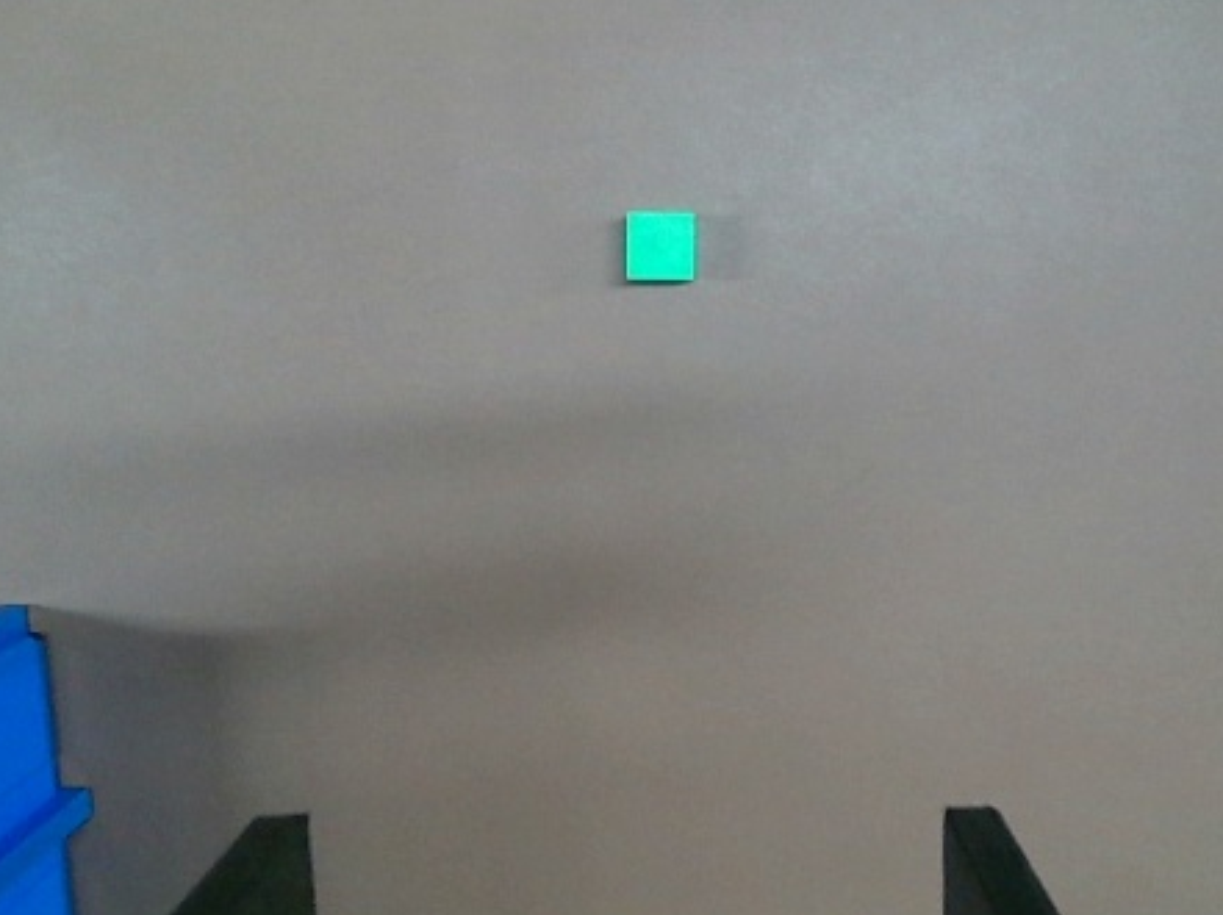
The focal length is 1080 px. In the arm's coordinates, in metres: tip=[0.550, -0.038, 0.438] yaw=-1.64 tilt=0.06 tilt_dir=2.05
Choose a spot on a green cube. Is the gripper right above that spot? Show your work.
Green cube: at (658, 245)
Where the gripper would land: (711, 430)
Error right in the picture: about -0.026 m
Error up in the picture: about 0.101 m
Picture right, in the arm's axes = (cos(yaw), sin(yaw)) = (cos(-1.64), sin(-1.64)) = (-0.069, -0.998)
Picture up, in the arm's axes = (-sin(yaw), cos(yaw)) = (0.998, -0.069)
Move = error right * picture right + error up * picture up = -0.026 * (-0.069, -0.998) + 0.101 * (0.998, -0.069) = (0.103, 0.019) m
Target = tip + move = (0.550, -0.038) + (0.103, 0.019) = (0.653, -0.019) m
Distance to move = sqrt(0.103^2 + 0.019^2) = 0.105 m
Lined up (within 0.02 m)? 0.105 >= 0.02, so no
